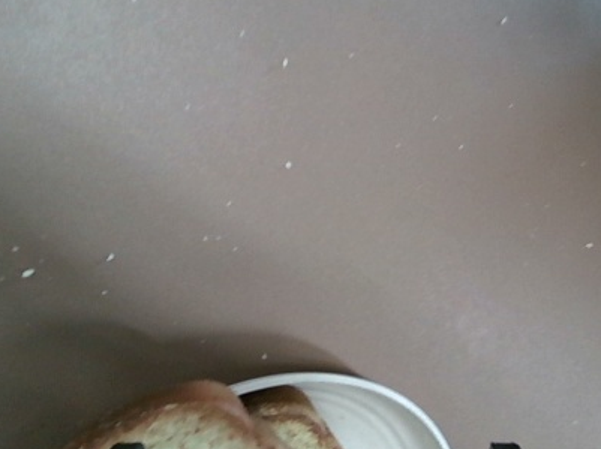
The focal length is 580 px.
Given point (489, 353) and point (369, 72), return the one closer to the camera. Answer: point (369, 72)
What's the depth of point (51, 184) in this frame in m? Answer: 0.209
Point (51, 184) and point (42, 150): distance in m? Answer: 0.012
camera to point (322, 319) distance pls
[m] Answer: 0.261
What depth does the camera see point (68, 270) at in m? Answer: 0.217
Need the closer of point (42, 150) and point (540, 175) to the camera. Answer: point (42, 150)
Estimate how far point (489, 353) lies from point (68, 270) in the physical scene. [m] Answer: 0.210
